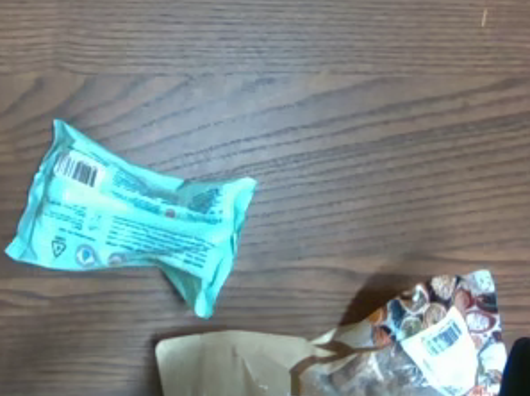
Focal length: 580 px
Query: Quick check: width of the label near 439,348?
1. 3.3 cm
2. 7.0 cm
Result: 1
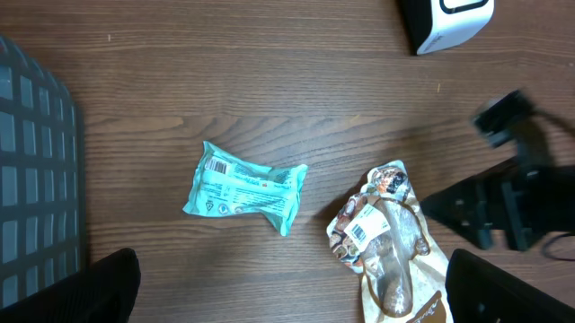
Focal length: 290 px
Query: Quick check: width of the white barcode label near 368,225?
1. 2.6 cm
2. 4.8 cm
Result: 2
